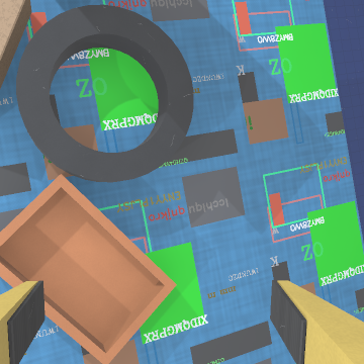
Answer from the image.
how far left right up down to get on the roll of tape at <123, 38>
left 2.3cm, then up 11.7cm

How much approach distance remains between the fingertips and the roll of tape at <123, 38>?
around 12.9cm

